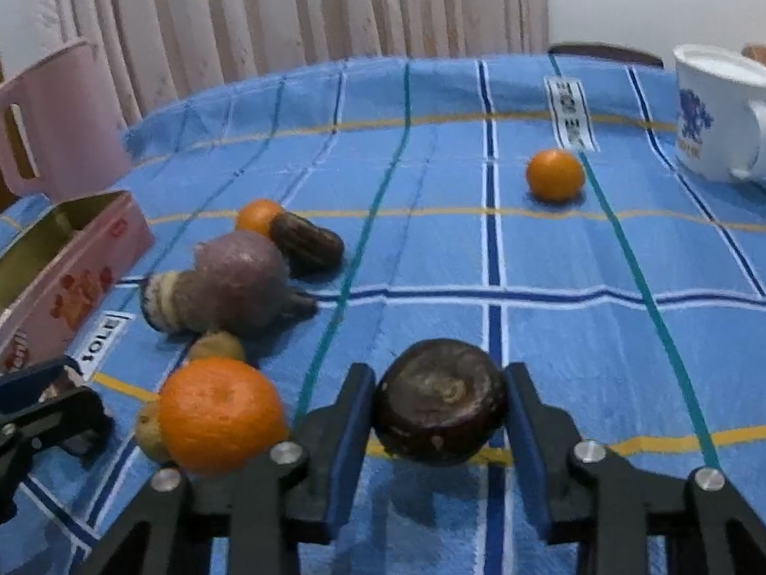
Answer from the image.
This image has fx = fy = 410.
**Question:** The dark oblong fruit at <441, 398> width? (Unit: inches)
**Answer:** A gripper closing on the dark oblong fruit at <441, 398> needs an opening of about 1.4in.

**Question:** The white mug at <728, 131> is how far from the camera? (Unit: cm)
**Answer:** The white mug at <728, 131> sits 24.3cm from the camera.

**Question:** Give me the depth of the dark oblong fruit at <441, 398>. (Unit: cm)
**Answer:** The distance between the lens and the dark oblong fruit at <441, 398> is 10.3cm.

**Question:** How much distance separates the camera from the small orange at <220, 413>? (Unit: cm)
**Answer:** The camera sees the small orange at <220, 413> at a depth of 11.3cm.

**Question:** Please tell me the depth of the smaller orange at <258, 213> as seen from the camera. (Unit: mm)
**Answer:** The camera sees the smaller orange at <258, 213> at a depth of 226mm.

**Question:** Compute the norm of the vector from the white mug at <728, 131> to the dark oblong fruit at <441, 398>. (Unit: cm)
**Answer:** In the real scene, the white mug at <728, 131> and the dark oblong fruit at <441, 398> are separated by 29.9cm, point to point.

